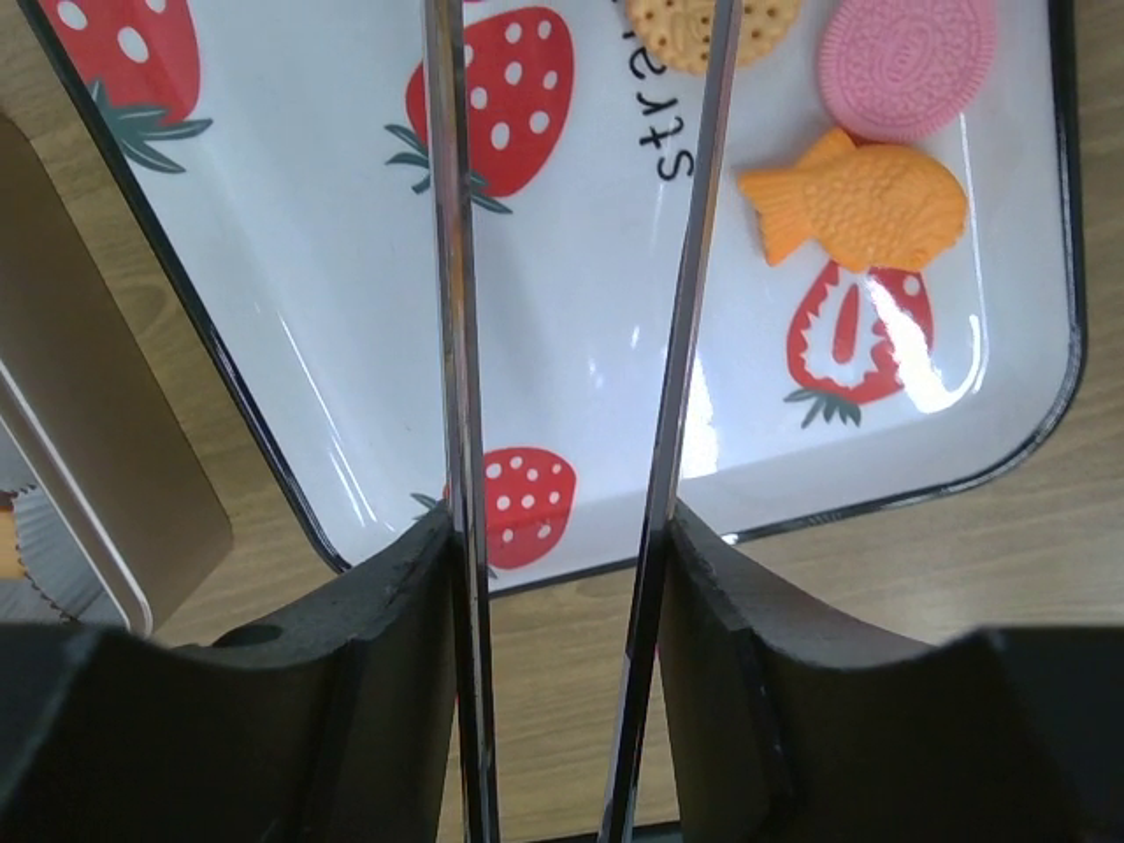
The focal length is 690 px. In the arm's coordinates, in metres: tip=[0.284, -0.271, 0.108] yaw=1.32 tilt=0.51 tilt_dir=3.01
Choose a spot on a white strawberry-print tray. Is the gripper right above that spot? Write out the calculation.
White strawberry-print tray: at (259, 123)
Spot straight below the gripper: (580, 380)
Gap right in the image ≈ -0.097 m
Gap up in the image ≈ 0.082 m
Image right, in the arm's axes = (cos(yaw), sin(yaw)) = (cos(1.32), sin(1.32)) = (0.248, 0.969)
Image up, in the arm's axes = (-sin(yaw), cos(yaw)) = (-0.969, 0.248)
Move = gap right × image right + gap up × image up = -0.097 × (0.248, 0.969) + 0.082 × (-0.969, 0.248) = (-0.104, -0.074) m
New position = tip + move = (0.284, -0.271) + (-0.104, -0.074) = (0.180, -0.345) m
Distance to move = √((-0.104)² + (-0.074)²) = 0.128 m
Lined up (within 0.02 m)? 0.128 ≥ 0.02, so no
